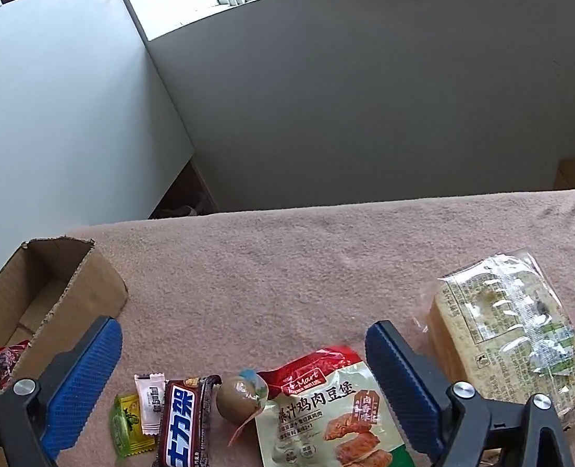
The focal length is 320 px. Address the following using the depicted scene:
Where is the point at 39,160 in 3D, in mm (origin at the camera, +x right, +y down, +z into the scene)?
(-371, -113, 372)

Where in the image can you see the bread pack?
(511, 341)

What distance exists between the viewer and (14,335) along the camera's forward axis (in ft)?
0.85

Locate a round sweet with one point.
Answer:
[237,398]

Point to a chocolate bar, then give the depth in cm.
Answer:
[185, 430], 15.2 cm

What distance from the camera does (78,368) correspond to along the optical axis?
0.07m

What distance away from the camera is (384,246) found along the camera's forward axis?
241mm

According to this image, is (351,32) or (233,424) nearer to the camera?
(233,424)

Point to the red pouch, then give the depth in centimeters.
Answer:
(328,430), 14.3 centimeters

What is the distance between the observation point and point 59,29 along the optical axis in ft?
1.22

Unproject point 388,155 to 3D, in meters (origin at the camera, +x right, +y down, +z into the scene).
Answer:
(0.234, -0.176, 0.694)

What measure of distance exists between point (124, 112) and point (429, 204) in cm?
57.2

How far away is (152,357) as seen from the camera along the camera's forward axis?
0.21 m

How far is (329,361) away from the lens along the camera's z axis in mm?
179

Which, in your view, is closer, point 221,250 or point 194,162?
point 221,250

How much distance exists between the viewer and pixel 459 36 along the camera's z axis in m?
0.48

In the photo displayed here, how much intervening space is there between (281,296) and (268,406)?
8.5 centimetres

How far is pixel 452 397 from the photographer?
0.07m

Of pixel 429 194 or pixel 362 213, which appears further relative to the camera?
pixel 429 194

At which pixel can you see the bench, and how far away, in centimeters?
(344, 257), 24.4 centimeters

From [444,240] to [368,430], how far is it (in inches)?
5.94

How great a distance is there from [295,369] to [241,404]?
38 millimetres
